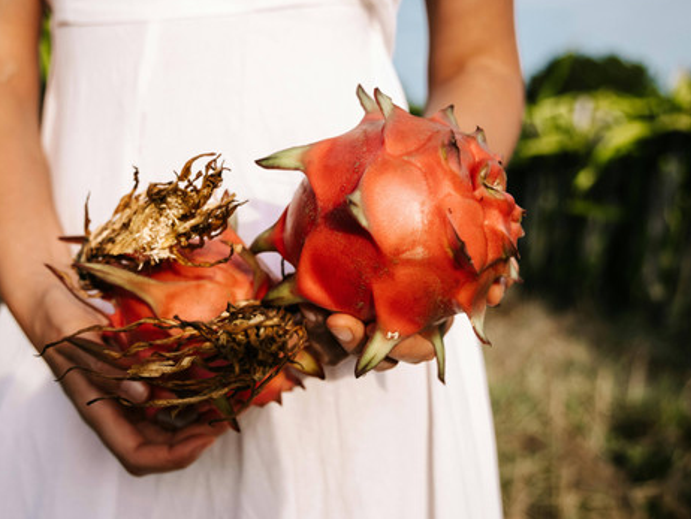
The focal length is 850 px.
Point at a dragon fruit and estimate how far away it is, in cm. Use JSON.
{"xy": [398, 228], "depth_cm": 37.2}
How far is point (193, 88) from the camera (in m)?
0.540
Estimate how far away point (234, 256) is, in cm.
44.1
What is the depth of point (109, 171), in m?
0.546
